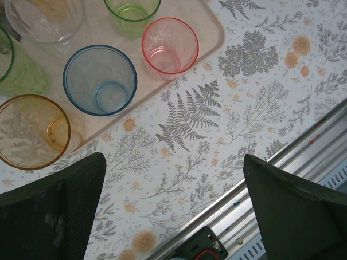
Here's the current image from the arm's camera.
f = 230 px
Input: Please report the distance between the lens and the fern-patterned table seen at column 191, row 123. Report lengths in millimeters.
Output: approx. 421 millimeters
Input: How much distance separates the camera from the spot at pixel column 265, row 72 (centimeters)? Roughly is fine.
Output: approx. 45 centimeters
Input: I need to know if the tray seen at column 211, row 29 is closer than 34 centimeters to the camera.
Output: no
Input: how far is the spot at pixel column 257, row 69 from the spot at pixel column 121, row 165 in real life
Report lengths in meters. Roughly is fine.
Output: approx. 0.32 meters
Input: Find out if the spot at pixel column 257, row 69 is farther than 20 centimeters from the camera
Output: yes
